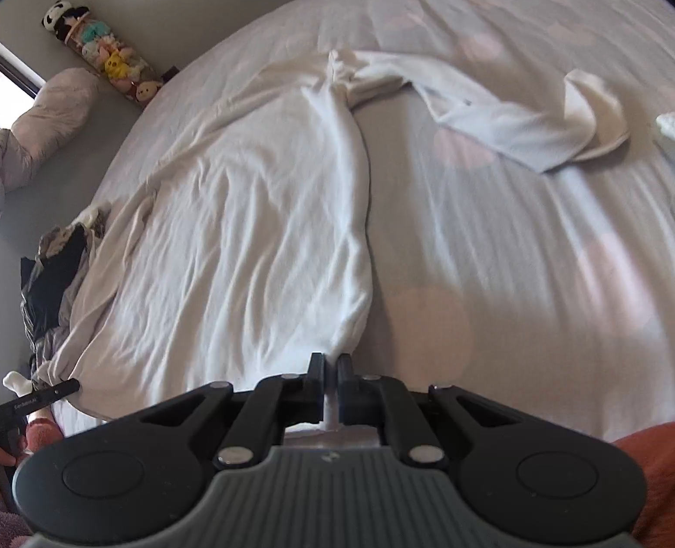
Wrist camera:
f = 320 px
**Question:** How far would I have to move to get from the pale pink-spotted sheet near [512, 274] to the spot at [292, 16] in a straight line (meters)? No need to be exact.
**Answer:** 0.90m

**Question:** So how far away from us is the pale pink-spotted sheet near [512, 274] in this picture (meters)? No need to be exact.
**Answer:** 0.20m

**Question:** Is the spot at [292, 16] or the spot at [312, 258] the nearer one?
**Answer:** The spot at [312, 258]

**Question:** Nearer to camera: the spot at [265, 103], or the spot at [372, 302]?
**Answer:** The spot at [372, 302]

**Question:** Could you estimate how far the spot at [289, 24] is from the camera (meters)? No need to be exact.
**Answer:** 0.66m

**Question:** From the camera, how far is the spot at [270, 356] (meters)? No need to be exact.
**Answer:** 0.25m

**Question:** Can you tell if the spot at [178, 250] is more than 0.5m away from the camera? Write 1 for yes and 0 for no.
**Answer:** 0

